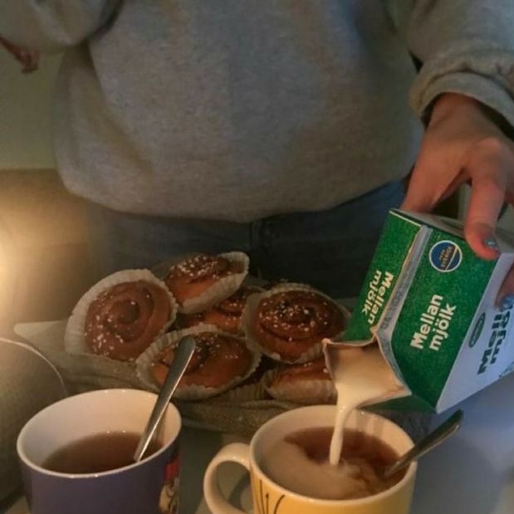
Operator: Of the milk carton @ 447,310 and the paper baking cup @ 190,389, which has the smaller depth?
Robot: The milk carton is the nearer one.
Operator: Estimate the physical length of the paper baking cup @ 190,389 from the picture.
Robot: I make the paper baking cup @ 190,389 about 3.1 in.
